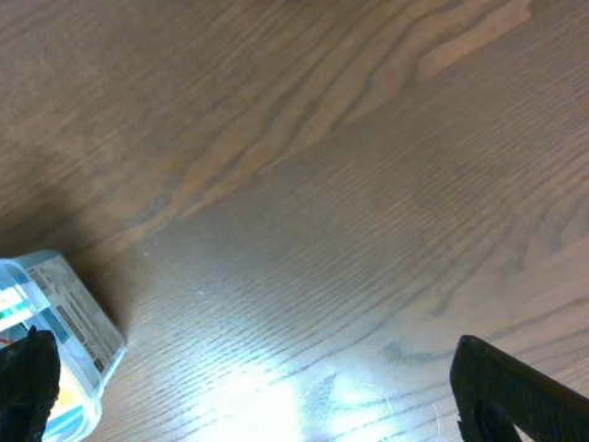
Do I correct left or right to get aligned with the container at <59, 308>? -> left
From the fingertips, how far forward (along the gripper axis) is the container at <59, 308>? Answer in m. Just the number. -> 0.157
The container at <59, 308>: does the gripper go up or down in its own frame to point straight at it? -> down
